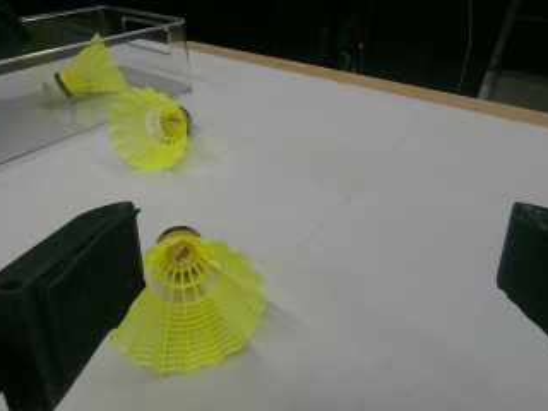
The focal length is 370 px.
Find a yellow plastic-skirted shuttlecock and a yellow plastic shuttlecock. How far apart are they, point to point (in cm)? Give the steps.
Yellow plastic-skirted shuttlecock: pixel (146, 119), depth ≈ 29.6 cm
Yellow plastic shuttlecock: pixel (189, 322), depth ≈ 17.7 cm
Offset in the image plane ≈ 14.1 cm
Depth offset = 29.6 − 17.7 = 11.9 cm
Total distance = √(offset in the image plane² + depth offset²) = √(14.1² + 11.9²) = 18.5 cm
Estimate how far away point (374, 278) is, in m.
0.209
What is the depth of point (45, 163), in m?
0.305
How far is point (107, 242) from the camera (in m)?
0.072
